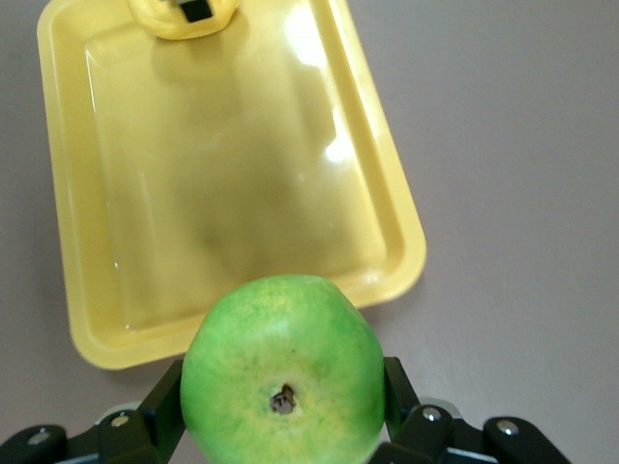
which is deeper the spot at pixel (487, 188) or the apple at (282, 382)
the spot at pixel (487, 188)

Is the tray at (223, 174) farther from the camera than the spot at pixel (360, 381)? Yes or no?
yes

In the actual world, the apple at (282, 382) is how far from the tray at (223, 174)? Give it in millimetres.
~227 millimetres

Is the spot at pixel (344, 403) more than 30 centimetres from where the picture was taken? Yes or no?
no

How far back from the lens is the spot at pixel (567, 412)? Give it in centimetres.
~24.9 centimetres

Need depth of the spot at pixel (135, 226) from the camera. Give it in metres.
~0.309 metres

